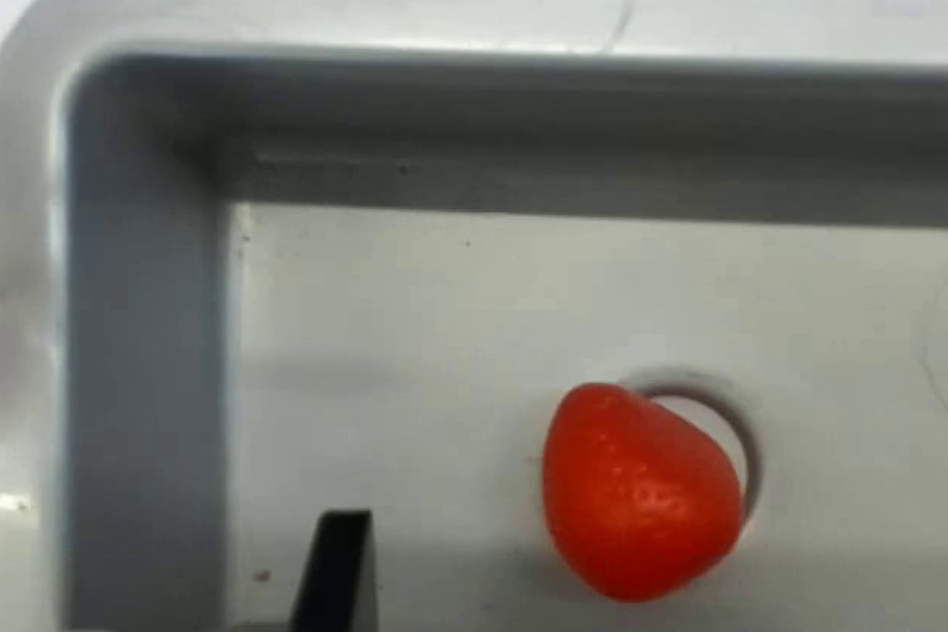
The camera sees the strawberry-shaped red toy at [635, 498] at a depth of 22 cm.
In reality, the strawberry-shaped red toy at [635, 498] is 4 cm wide.
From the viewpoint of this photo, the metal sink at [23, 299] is 20 cm away.
